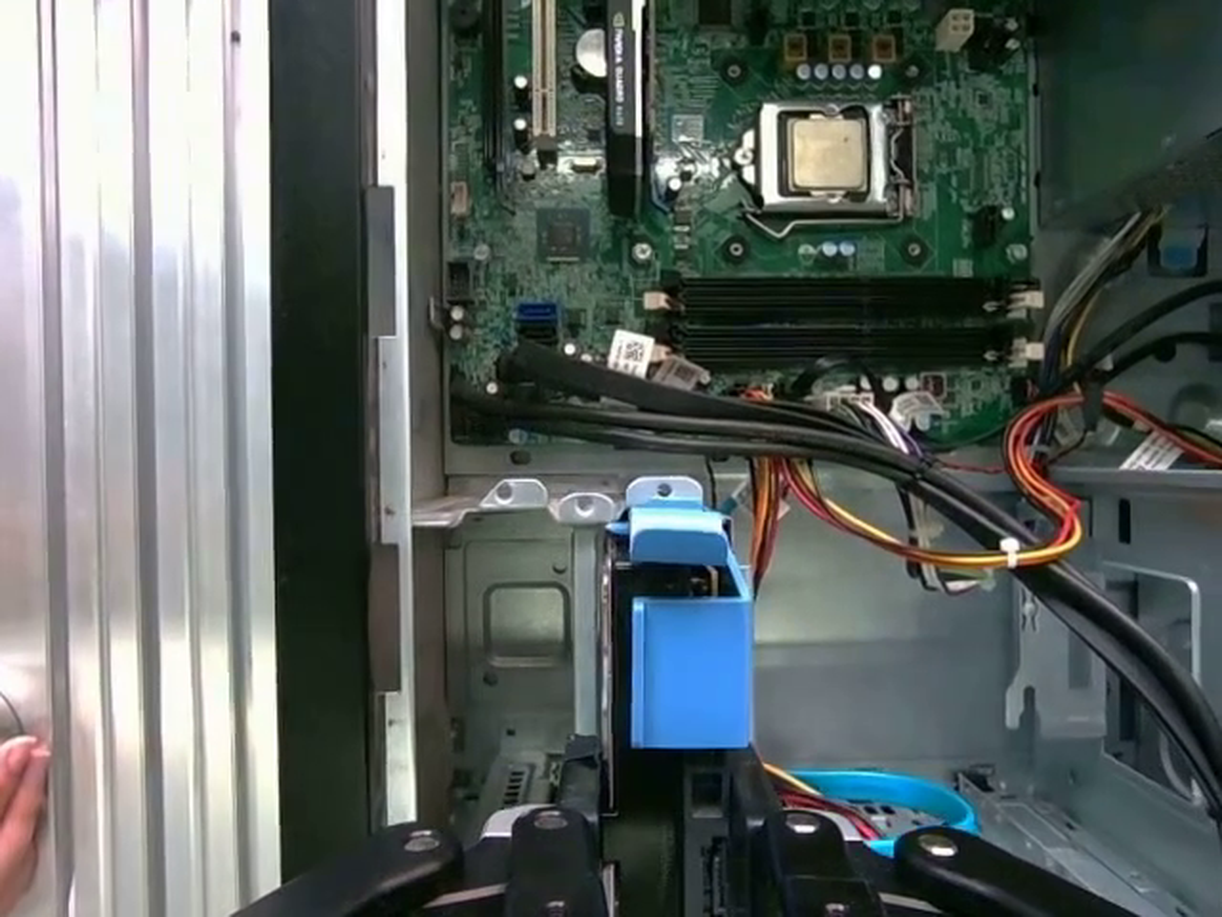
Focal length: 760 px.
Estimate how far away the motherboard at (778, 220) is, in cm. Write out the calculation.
True size ≈ 24.4 cm
Opposite edges: (447, 220), (1030, 220)
Size in pixels = 1030 - 447 = 583 px
Distance = focal length * true size / size in pixels = 760 * 24.4 / 583 = 31.8 cm
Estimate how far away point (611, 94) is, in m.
0.244
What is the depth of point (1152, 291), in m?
0.324
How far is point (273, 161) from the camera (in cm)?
15.3
